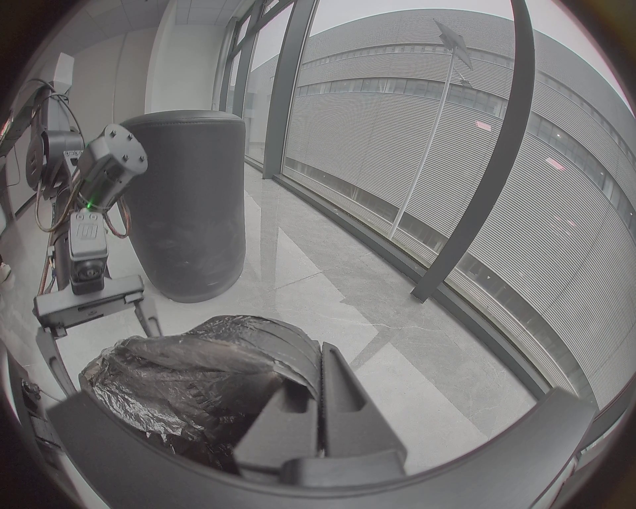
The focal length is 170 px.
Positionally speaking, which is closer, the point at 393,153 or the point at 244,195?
the point at 393,153

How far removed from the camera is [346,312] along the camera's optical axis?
501 mm

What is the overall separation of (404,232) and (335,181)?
0.521 metres

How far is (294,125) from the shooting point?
3.769 feet

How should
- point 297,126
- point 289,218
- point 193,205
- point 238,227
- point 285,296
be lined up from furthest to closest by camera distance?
point 297,126 → point 289,218 → point 285,296 → point 238,227 → point 193,205

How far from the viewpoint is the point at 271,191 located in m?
1.217

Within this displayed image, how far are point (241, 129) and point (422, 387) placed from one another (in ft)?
2.438

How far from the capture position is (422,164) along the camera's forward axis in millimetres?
588

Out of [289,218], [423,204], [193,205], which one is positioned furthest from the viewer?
[289,218]

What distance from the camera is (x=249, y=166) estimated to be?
178.7cm

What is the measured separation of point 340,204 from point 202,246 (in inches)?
32.84

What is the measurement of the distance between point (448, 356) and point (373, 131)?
980mm

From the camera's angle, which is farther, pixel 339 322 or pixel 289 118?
pixel 289 118

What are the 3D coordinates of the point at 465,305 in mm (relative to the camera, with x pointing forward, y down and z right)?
(539, 209, 596)

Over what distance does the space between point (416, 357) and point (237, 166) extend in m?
0.672

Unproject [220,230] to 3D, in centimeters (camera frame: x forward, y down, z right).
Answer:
(34.9, -5.2, -21.7)

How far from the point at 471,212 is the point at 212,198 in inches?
26.57

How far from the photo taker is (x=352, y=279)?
0.626 meters

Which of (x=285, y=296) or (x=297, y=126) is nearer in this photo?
(x=285, y=296)

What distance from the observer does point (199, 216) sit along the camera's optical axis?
0.288m

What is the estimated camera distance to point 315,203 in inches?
42.16

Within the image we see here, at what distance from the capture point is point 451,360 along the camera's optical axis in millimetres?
395

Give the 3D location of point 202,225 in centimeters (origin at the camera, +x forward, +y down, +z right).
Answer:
(30.3, -5.6, -23.3)
